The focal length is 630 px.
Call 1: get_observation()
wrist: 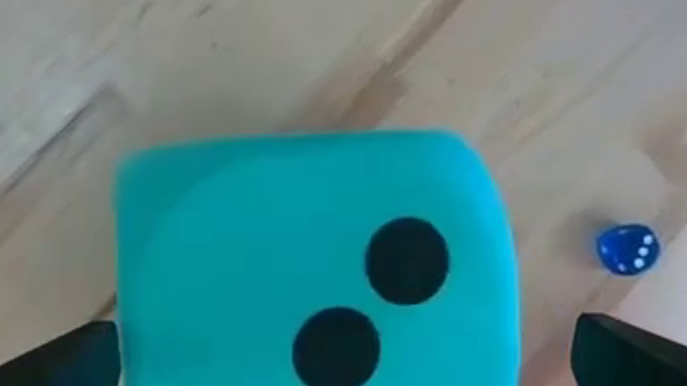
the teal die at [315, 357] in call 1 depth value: 11 centimeters
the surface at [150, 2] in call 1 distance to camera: 18 centimeters
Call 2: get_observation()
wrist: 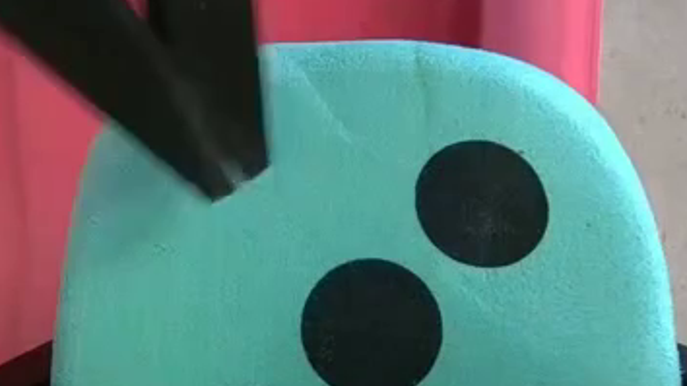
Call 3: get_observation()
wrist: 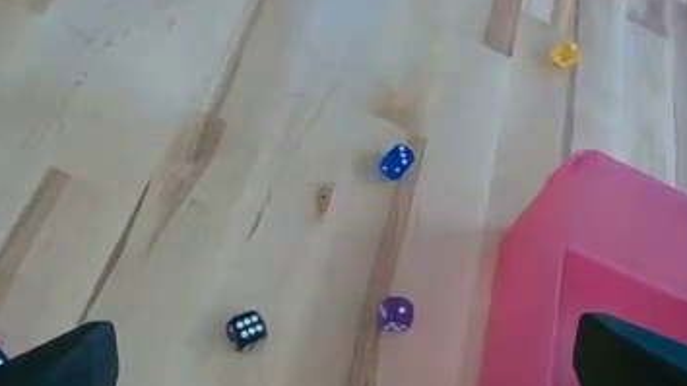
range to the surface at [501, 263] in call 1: 12 centimeters
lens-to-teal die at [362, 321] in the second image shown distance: 7 centimeters
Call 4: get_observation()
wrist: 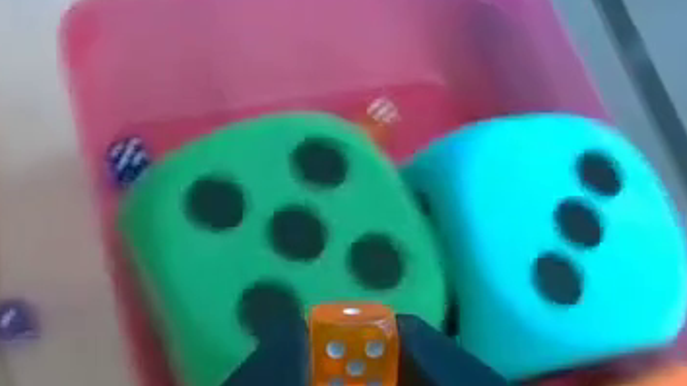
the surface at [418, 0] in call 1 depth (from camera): 20 centimeters
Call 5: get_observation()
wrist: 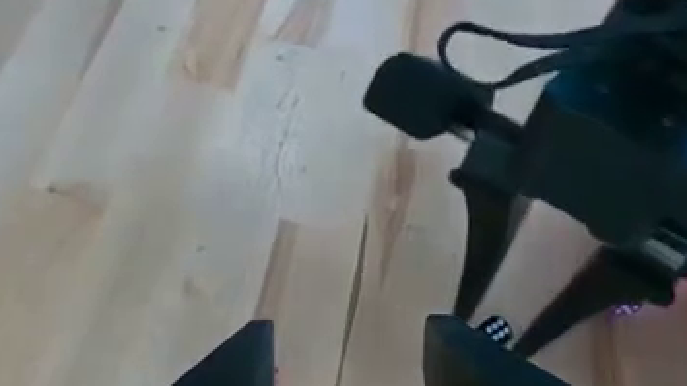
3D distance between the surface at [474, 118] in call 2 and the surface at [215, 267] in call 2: 4 centimeters
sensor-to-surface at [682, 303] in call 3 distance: 38 centimeters
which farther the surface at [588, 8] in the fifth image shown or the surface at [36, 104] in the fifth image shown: the surface at [588, 8] in the fifth image shown
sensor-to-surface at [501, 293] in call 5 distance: 32 centimeters
